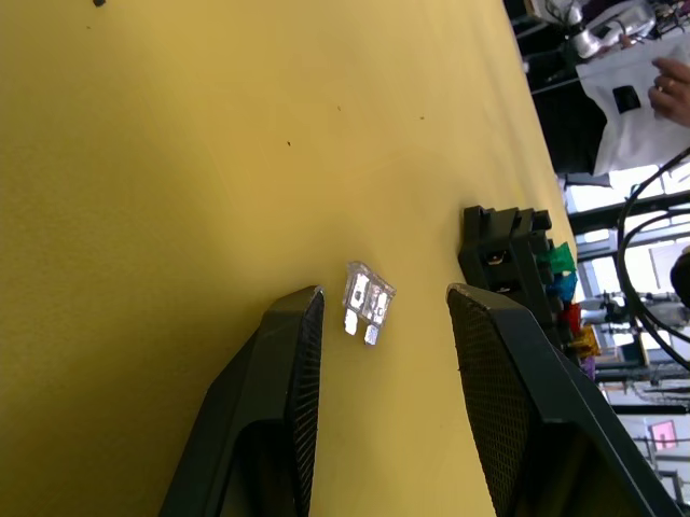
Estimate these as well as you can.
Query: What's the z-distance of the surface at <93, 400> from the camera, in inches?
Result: Around 2.4 inches
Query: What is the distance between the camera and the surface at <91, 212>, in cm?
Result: Around 6.5 centimetres
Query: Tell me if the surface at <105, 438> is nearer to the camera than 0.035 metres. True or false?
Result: False
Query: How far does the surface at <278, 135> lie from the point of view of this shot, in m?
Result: Around 0.102 metres
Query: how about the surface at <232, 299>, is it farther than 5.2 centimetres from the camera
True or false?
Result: True
